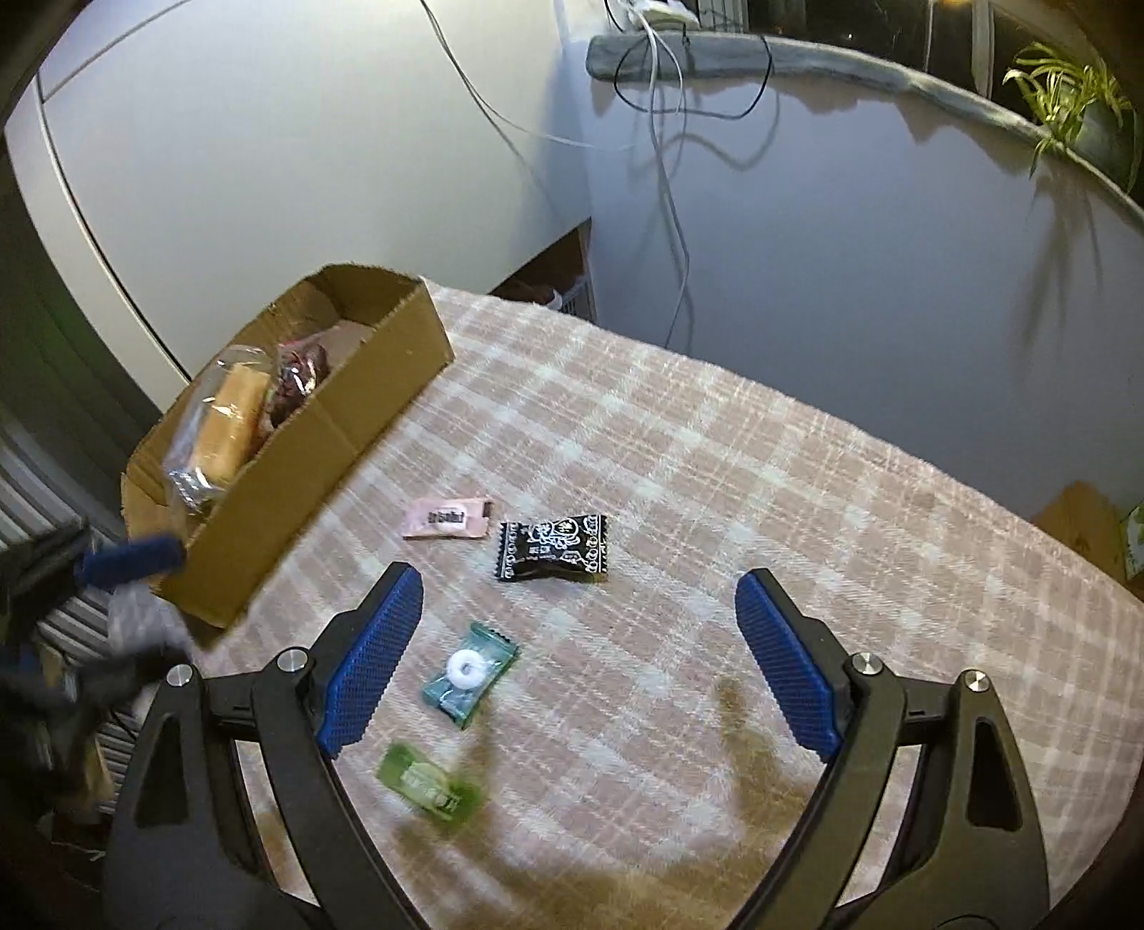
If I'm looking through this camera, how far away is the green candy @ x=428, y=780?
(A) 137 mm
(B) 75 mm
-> A
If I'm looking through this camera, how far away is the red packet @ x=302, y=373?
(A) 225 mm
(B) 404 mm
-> A
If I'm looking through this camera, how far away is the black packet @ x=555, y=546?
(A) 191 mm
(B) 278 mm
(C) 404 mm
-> A
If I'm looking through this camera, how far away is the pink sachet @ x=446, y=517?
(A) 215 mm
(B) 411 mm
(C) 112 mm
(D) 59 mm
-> A
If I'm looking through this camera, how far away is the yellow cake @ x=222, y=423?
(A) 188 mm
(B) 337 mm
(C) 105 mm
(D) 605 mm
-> A
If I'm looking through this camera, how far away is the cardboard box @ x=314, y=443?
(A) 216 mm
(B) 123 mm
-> A
